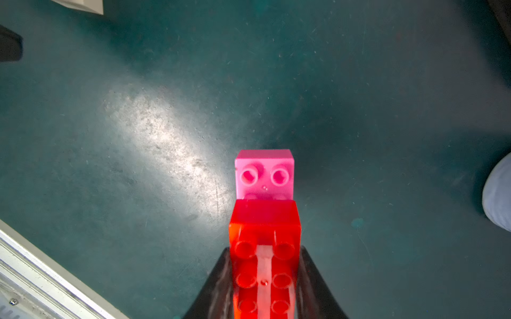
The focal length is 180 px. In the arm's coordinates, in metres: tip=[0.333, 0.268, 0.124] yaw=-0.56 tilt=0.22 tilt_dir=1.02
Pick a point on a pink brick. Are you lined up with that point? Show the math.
Pink brick: pixel (263, 172)
Where the gripper would land: (260, 258)
Offset right in the image ≈ 0.002 m
Offset up in the image ≈ 0.040 m
Image right, in the arm's axes = (cos(yaw), sin(yaw)) = (cos(-0.56), sin(-0.56)) = (0.847, -0.531)
Image up, in the arm's axes = (-sin(yaw), cos(yaw)) = (0.531, 0.847)
Move = offset right * image right + offset up * image up = 0.002 * (0.847, -0.531) + 0.040 * (0.531, 0.847) = (0.023, 0.033) m
Goal = tip + move = (0.333, 0.268) + (0.023, 0.033) = (0.356, 0.301) m
Length of the move = sqrt(0.023^2 + 0.033^2) = 0.040 m
Lined up (within 0.02 m)? 0.040 >= 0.02, so no
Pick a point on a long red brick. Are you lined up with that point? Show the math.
Long red brick: pixel (263, 221)
Where the gripper would land: (260, 258)
Offset right in the image ≈ 0.002 m
Offset up in the image ≈ 0.026 m
Image right, in the arm's axes = (cos(yaw), sin(yaw)) = (cos(-0.56), sin(-0.56)) = (0.847, -0.531)
Image up, in the arm's axes = (-sin(yaw), cos(yaw)) = (0.531, 0.847)
Move = offset right * image right + offset up * image up = 0.002 * (0.847, -0.531) + 0.026 * (0.531, 0.847) = (0.015, 0.021) m
Goal = tip + move = (0.333, 0.268) + (0.015, 0.021) = (0.348, 0.289) m
Length of the move = sqrt(0.015^2 + 0.021^2) = 0.026 m
Lined up (within 0.02 m)? 0.026 >= 0.02, so no
